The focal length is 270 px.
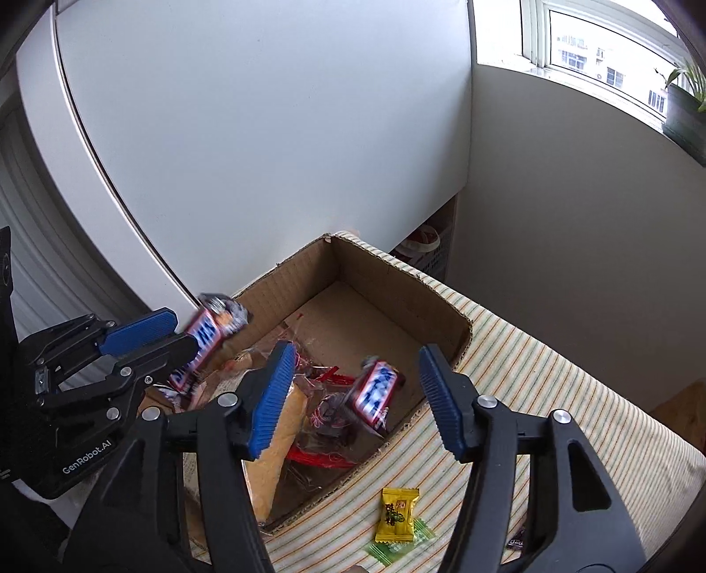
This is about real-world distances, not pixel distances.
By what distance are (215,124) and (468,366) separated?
1.009 feet

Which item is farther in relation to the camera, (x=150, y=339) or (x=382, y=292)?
(x=382, y=292)

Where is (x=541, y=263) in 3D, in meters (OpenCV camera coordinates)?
(0.466, -0.037, 0.564)

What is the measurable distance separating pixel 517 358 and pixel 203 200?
321 mm

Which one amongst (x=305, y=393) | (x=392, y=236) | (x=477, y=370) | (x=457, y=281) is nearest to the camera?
(x=305, y=393)

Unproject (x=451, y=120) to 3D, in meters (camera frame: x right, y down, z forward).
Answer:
(0.188, -0.306, 0.439)

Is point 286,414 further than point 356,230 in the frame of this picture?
No

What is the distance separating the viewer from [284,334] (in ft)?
0.847

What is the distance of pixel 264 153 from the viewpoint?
0.239m

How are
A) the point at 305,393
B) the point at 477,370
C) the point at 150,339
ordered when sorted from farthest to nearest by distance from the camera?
1. the point at 477,370
2. the point at 305,393
3. the point at 150,339

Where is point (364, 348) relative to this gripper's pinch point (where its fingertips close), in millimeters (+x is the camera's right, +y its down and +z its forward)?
(8, 26, 109)

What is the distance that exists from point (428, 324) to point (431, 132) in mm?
361

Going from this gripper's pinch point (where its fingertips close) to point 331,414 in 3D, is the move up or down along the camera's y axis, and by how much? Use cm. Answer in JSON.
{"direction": "down", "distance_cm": 5.9}

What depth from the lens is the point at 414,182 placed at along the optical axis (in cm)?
45.1

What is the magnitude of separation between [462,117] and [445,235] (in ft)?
1.120

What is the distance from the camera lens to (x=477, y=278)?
0.779 m

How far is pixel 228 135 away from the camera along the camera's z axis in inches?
7.96

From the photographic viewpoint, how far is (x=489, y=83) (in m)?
0.396

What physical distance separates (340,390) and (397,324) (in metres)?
0.085

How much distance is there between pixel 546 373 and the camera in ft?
0.623

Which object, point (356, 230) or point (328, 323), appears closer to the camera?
point (328, 323)

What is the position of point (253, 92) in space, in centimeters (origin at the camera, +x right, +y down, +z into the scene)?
(-9.3, -17.0, 19.4)

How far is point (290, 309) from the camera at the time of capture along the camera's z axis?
26.9cm

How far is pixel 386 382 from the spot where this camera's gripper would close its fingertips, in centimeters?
5.9

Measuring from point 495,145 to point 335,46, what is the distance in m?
0.427

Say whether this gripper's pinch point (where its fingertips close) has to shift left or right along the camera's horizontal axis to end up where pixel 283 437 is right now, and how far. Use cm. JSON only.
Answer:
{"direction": "left", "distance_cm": 4.7}

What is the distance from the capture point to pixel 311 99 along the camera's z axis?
0.240 meters
